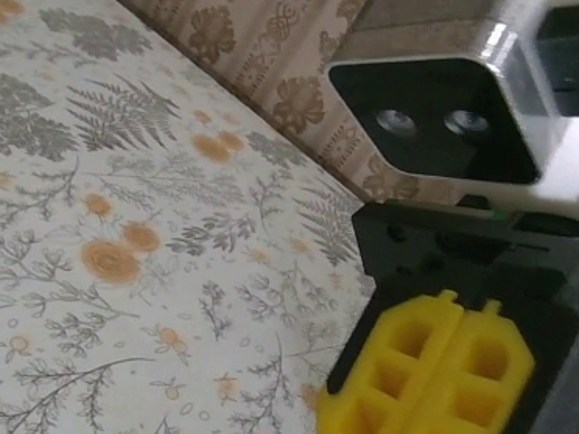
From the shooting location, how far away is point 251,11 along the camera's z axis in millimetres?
732

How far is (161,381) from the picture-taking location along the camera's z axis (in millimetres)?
340

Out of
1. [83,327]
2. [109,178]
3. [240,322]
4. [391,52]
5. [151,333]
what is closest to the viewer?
[391,52]

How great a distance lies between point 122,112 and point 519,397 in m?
0.48

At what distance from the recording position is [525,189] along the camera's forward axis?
6.65 inches

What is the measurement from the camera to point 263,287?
0.47 m

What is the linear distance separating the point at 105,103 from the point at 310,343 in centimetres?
28.2

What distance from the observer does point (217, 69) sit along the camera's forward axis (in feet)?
2.53

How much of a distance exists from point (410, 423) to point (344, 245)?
45.1 centimetres

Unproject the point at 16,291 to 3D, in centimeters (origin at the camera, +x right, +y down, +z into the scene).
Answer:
(-15.6, 4.2, 33.0)

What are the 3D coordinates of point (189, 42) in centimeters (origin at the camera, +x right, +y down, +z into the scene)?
(-12.8, -21.9, 77.6)

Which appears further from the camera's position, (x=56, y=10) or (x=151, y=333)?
(x=56, y=10)

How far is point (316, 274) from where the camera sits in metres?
0.52

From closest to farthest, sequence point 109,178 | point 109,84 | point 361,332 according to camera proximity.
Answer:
point 361,332 < point 109,178 < point 109,84

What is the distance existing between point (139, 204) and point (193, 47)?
14.87 inches

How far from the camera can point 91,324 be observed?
344 millimetres

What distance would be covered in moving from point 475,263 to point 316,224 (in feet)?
1.40

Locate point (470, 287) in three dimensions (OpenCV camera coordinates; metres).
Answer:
(0.045, 0.018, 0.154)

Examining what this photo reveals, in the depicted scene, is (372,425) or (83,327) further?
(83,327)

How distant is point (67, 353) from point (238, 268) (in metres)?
0.17

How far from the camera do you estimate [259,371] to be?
0.39 metres

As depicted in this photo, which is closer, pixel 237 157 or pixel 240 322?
pixel 240 322

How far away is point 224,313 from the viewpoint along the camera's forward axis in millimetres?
417
